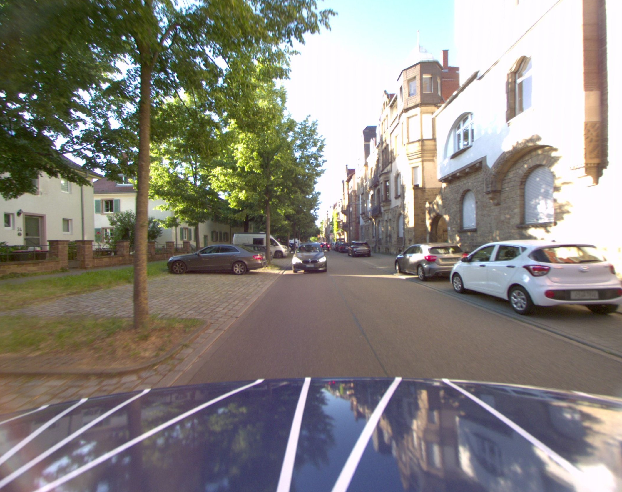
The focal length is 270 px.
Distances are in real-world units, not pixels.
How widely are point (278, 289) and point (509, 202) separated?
9.73m

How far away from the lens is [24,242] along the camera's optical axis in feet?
48.7

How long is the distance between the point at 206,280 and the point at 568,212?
1305cm

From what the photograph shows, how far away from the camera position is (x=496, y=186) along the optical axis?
11.0 m

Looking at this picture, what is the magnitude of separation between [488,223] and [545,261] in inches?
307

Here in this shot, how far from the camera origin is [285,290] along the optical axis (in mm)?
9427

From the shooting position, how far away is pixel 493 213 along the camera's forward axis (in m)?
11.7

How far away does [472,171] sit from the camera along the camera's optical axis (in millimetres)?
12558

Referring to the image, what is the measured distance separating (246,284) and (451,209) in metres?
12.0

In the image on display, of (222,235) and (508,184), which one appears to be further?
(222,235)

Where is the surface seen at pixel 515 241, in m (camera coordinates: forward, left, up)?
(10.46, -7.95, 0.18)

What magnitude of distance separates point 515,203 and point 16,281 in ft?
65.1

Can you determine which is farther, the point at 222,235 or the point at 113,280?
the point at 222,235

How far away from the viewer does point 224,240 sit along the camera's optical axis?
135 ft

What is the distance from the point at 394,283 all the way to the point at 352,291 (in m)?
2.81

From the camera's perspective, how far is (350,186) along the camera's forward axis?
54320 millimetres

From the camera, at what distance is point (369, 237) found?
37614 millimetres

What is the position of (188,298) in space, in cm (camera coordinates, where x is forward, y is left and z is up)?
(794, 363, -156)

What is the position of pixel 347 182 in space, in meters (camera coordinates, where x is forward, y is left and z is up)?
(53.88, -7.27, 12.81)

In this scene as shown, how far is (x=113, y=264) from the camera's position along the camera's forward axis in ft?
53.2

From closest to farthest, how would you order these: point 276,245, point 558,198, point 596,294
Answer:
point 596,294, point 558,198, point 276,245

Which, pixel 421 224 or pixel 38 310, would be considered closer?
pixel 38 310

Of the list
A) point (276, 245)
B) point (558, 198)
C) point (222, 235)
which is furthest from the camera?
point (222, 235)
